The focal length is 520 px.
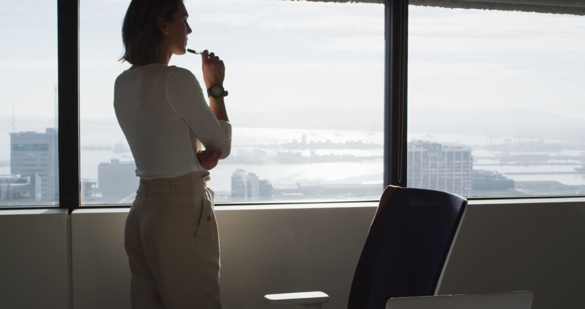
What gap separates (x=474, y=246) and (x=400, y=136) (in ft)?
2.57

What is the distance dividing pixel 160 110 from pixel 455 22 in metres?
2.09

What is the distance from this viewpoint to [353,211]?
2922mm

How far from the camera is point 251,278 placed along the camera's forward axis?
112 inches

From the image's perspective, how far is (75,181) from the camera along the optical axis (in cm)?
273

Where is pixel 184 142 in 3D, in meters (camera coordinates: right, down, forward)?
(-0.40, -0.04, 1.91)

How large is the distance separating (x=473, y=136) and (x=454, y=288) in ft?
3.06

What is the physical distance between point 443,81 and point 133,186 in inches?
75.6

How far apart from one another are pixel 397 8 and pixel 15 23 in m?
2.08

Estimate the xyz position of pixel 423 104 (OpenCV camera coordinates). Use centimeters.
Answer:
(80, -30, 316)

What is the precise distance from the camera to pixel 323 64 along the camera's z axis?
9.84 ft

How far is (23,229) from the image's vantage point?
257cm

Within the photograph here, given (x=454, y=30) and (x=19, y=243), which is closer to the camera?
(x=19, y=243)

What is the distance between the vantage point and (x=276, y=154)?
9.73ft

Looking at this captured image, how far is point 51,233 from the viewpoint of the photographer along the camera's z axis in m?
2.59

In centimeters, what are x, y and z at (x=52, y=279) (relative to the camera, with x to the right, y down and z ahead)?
(-119, 62, 259)

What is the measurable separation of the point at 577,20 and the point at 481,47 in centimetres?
75

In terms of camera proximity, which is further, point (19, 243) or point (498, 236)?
point (498, 236)

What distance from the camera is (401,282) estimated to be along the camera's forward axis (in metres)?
1.80

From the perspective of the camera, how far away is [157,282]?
1.92 meters
